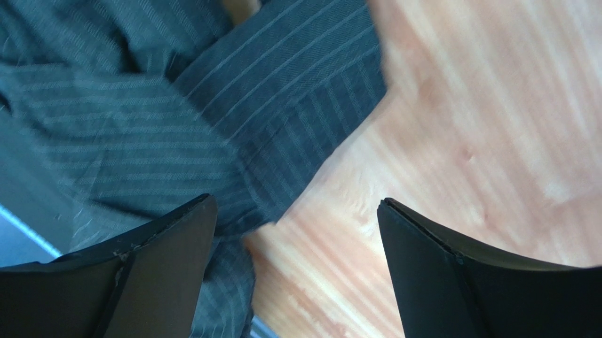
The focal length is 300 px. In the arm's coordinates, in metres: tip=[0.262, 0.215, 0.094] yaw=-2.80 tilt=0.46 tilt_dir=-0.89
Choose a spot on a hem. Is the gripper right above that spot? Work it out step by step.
Hem: pixel (282, 148)
Where the gripper would land: (312, 150)
Gap right in the image ≈ -0.020 m
Gap up in the image ≈ 0.003 m
Image right, in the arm's axes = (cos(yaw), sin(yaw)) = (cos(-2.80), sin(-2.80)) = (-0.942, -0.335)
Image up, in the arm's axes = (-sin(yaw), cos(yaw)) = (0.335, -0.942)
Move = gap right × image right + gap up × image up = -0.020 × (-0.942, -0.335) + 0.003 × (0.335, -0.942) = (0.020, 0.004) m
Target = tip + move = (0.262, 0.215) + (0.020, 0.004) = (0.282, 0.219) m
Distance to move = √(0.020² + 0.004²) = 0.02040 m
Lined up (within 0.02 m)? 0.02040 ≥ 0.02, so no
